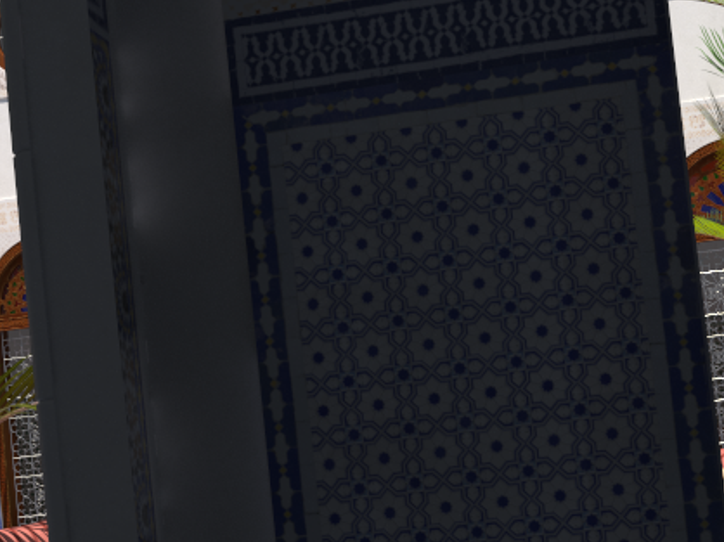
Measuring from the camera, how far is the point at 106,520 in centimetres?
136

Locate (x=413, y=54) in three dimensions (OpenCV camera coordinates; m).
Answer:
(0.06, -0.23, 1.65)

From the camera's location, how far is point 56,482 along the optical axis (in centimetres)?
137

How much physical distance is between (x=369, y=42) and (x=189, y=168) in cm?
24

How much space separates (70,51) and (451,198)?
1.42ft

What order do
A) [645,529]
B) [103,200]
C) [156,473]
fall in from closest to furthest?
1. [103,200]
2. [645,529]
3. [156,473]

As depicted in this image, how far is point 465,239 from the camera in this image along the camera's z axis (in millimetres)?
1615

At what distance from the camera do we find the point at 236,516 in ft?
5.39

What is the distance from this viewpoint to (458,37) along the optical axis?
1642mm

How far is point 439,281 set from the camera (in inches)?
63.6

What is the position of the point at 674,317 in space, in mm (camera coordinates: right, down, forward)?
(324, 49, 1560)

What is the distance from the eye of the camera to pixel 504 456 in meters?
1.58

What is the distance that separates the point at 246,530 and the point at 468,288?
1.17 ft

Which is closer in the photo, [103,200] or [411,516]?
[103,200]

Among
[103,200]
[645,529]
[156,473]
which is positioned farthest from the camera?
[156,473]

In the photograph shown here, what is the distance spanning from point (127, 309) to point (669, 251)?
58 cm

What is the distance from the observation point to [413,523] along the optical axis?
5.22ft

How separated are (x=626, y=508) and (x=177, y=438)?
1.62ft

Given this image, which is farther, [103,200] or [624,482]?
[624,482]

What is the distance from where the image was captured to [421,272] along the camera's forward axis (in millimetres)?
1620

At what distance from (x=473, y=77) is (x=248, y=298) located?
34cm

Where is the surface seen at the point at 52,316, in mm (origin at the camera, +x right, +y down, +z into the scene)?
(-281, 42, 1394)

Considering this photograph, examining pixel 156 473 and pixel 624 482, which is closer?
pixel 624 482
